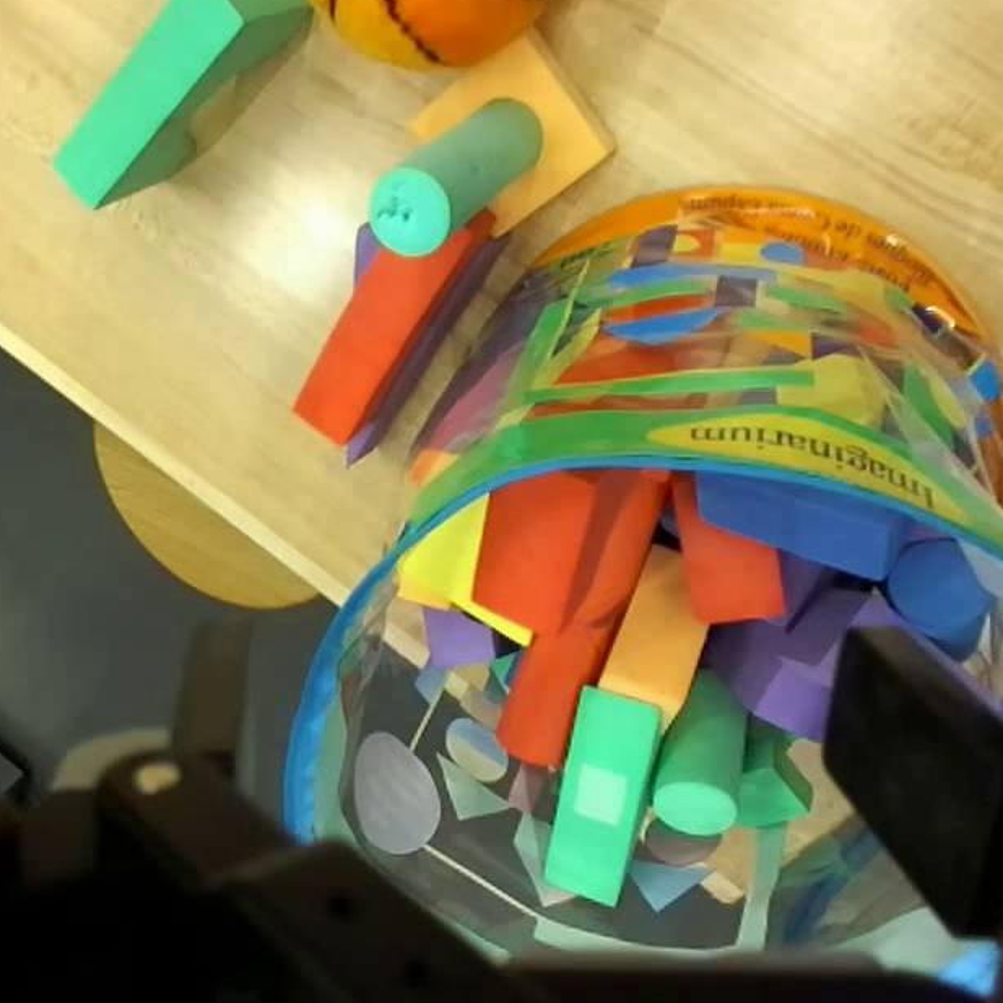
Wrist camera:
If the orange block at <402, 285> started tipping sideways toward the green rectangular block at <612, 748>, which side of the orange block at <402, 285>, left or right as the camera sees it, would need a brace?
right
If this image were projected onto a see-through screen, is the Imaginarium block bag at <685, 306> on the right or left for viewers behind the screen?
left
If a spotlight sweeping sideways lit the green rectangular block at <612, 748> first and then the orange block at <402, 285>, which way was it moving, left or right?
left
